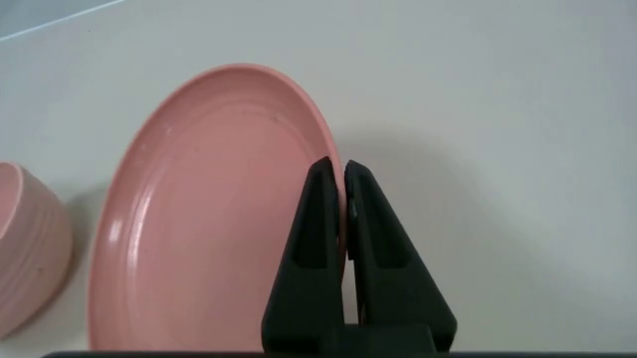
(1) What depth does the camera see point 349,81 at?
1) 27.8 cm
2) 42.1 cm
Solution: 1
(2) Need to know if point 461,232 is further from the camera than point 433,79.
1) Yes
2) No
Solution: 2
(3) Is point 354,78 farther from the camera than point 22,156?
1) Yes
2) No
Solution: 2
